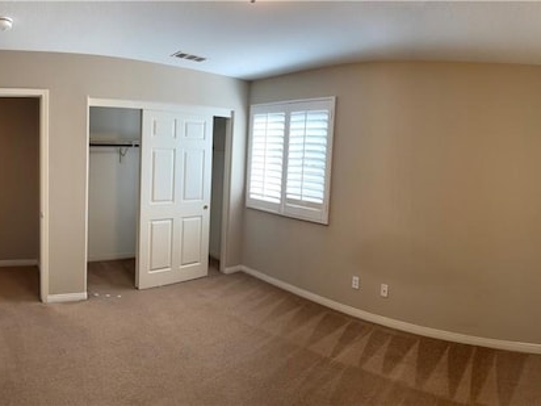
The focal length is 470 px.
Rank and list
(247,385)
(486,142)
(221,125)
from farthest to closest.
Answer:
(221,125) > (486,142) > (247,385)

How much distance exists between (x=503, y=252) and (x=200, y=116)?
3158 mm

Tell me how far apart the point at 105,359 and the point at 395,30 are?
9.64 ft

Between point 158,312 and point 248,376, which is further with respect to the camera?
point 158,312

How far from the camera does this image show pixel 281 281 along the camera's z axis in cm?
504

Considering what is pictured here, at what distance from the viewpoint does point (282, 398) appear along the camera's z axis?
2.85 metres

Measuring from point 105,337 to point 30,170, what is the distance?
9.21 feet

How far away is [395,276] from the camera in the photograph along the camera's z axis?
160 inches

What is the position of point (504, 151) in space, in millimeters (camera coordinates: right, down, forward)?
(1781, -390, 3640)

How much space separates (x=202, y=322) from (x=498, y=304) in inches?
93.7

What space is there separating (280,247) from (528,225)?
7.69 ft

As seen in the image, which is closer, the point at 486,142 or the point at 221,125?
the point at 486,142

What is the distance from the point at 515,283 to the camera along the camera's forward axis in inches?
145

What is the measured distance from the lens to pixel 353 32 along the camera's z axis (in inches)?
122

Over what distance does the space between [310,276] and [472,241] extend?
158 centimetres

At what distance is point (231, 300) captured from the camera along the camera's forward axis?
4.60m

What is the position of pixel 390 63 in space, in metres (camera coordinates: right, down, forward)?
(1.00, -1.16, 3.95)

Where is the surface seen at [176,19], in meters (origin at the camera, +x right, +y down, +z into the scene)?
(-0.59, -1.15, 2.93)

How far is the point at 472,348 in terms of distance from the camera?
12.2ft

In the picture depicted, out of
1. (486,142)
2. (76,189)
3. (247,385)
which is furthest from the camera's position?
(76,189)

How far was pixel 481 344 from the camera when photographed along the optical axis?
3771mm

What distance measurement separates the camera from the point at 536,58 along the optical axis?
335cm
